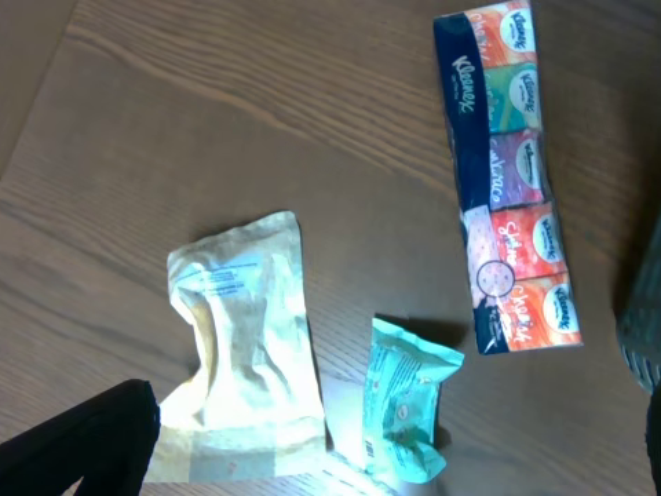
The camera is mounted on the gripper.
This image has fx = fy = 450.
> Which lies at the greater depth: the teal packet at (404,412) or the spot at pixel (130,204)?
the spot at pixel (130,204)
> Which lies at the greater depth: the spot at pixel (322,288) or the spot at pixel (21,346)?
the spot at pixel (21,346)
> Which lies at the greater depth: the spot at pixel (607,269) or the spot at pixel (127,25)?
the spot at pixel (127,25)
